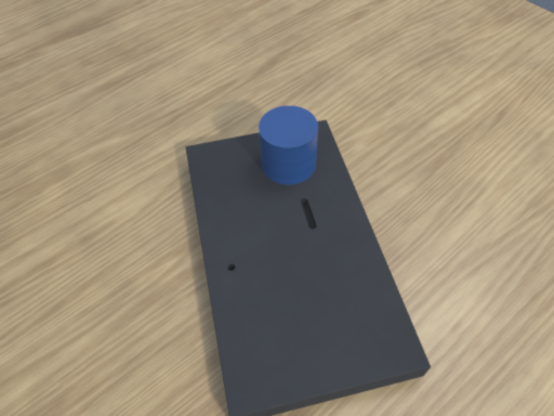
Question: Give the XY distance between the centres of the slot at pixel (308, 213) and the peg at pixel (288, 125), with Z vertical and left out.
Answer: 0.045 m

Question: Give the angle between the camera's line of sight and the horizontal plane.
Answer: 55 degrees

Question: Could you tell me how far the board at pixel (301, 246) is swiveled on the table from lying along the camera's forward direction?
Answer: 11 degrees

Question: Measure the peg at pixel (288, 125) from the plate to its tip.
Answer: 0.036 m

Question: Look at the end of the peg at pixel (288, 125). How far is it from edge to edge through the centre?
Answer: 0.038 m

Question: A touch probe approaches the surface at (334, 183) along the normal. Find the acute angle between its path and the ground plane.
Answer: 90 degrees

